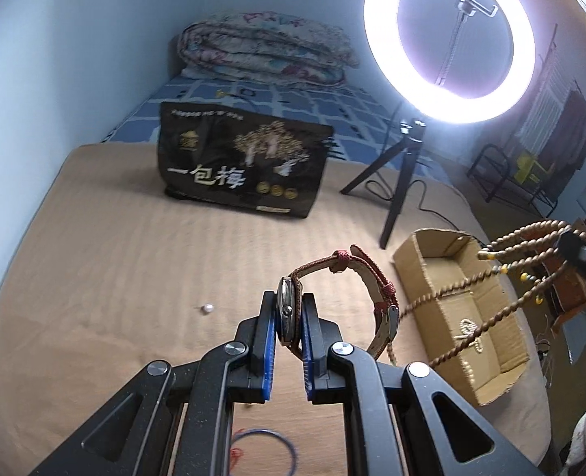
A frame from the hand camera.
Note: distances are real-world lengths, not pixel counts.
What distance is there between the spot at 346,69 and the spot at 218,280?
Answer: ~101.2 cm
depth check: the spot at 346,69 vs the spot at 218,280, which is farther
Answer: the spot at 346,69
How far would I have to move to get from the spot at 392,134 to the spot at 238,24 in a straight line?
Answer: ~71.5 cm
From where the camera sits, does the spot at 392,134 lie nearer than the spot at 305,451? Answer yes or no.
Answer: no
